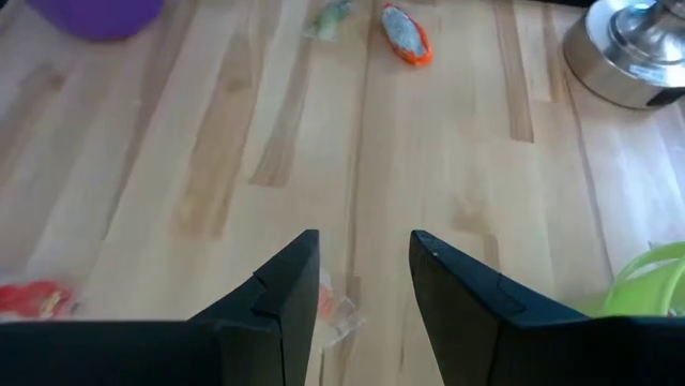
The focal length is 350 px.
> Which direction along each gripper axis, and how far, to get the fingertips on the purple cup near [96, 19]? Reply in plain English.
The purple cup near [96, 19] is 22.8 cm left, 9.0 cm up and 24.6 cm forward.
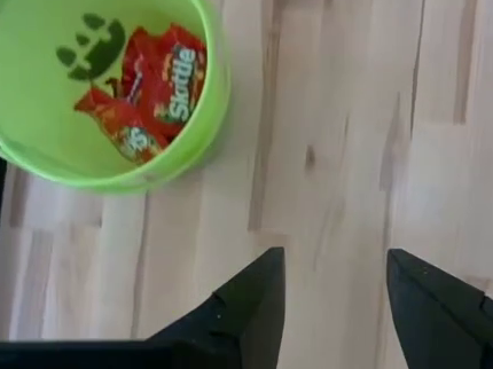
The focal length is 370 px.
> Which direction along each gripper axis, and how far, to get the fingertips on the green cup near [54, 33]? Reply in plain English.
The green cup near [54, 33] is 18.4 cm left, 7.7 cm up and 18.2 cm forward.
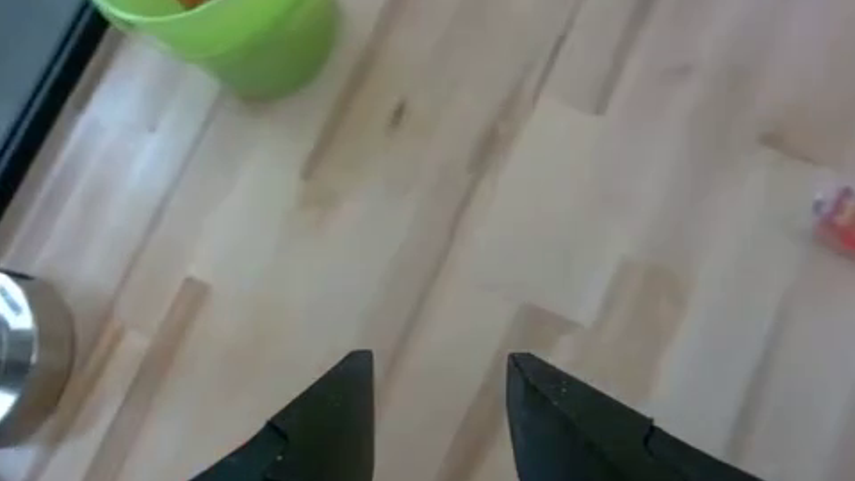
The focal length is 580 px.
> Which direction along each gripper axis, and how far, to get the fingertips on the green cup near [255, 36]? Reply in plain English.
The green cup near [255, 36] is 9.1 cm left, 7.3 cm up and 27.3 cm forward.
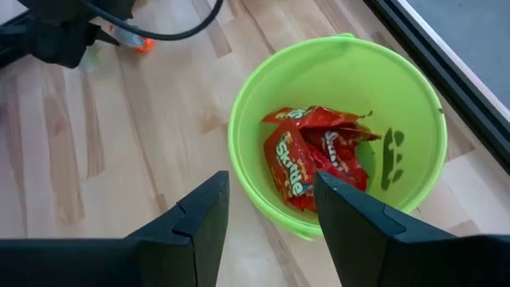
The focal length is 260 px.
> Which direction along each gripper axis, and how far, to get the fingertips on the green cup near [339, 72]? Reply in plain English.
The green cup near [339, 72] is 6.4 cm right, 3.3 cm up and 13.8 cm forward.
